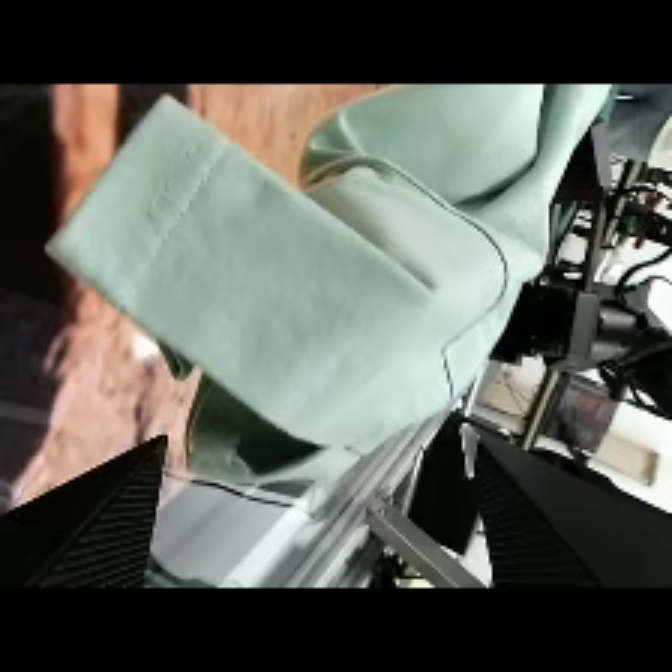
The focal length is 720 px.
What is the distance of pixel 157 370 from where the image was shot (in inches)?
13.67

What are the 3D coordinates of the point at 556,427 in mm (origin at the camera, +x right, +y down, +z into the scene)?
(1143, 375, 3380)

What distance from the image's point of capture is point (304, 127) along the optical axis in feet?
1.247

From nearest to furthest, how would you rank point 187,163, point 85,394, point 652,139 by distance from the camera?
point 187,163
point 85,394
point 652,139

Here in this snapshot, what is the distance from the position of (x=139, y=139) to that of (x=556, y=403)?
331.1 centimetres

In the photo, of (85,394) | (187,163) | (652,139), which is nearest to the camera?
(187,163)

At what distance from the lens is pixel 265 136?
35.0 cm

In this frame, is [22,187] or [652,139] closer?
[22,187]

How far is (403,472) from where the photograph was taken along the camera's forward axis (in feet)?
2.276

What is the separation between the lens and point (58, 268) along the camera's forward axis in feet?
0.862

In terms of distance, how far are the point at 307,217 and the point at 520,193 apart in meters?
0.180

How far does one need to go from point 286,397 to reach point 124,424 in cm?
15.7

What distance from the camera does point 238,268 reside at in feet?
0.656

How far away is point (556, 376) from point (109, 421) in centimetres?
293.1

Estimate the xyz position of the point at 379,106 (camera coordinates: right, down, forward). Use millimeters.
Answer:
(28, -102, 304)

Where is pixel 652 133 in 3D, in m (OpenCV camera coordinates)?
(0.975, -0.616, 2.068)

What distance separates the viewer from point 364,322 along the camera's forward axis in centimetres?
20.7

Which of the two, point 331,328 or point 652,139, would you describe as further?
point 652,139

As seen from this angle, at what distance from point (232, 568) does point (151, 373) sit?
0.138 metres

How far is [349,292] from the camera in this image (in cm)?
20.5

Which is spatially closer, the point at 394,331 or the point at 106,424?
the point at 394,331

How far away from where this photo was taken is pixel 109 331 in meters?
0.303

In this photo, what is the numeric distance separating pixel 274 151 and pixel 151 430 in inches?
6.05
